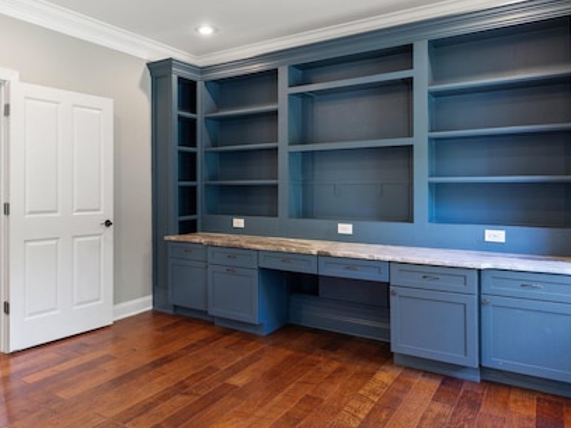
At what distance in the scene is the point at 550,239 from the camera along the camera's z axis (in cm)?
331

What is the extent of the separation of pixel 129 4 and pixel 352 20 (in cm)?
190

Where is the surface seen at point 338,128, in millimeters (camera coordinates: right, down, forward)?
(478, -793, 4265)

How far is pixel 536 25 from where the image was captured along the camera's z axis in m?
3.39

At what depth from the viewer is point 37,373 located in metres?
3.06

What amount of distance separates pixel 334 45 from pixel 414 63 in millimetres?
723

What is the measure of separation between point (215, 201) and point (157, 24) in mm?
1896

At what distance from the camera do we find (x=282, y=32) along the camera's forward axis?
4291 millimetres

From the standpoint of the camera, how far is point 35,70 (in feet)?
11.6

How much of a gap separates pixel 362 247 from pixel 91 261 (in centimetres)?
234

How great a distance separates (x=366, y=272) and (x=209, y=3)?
242cm

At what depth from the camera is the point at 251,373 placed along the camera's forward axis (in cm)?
320

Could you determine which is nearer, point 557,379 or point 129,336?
point 557,379

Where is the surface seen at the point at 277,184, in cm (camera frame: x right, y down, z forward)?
(-9, -29, 448)

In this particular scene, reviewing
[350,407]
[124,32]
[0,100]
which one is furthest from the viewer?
[124,32]

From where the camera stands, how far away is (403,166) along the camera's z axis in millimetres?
3981

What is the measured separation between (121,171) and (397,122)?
260 cm

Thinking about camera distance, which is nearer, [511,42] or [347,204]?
[511,42]

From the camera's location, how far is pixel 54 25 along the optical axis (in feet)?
11.8

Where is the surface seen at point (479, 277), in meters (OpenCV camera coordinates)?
(1.22, 0.39, 3.10)

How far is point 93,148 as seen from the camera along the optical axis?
3.91 metres

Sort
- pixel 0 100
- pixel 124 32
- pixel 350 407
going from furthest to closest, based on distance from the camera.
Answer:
1. pixel 124 32
2. pixel 0 100
3. pixel 350 407

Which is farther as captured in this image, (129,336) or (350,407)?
(129,336)
